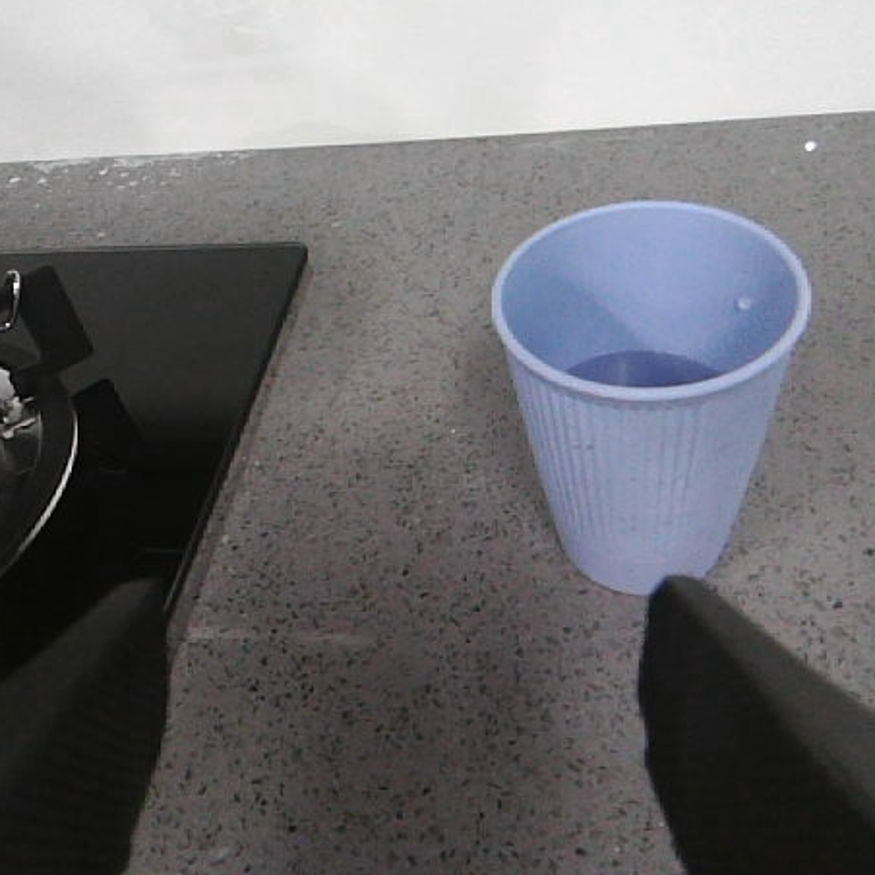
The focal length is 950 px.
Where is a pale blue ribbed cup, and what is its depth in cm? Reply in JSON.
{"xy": [651, 392], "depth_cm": 22.9}
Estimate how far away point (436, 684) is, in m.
0.300
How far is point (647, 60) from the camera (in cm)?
49.2
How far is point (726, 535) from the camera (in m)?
0.300
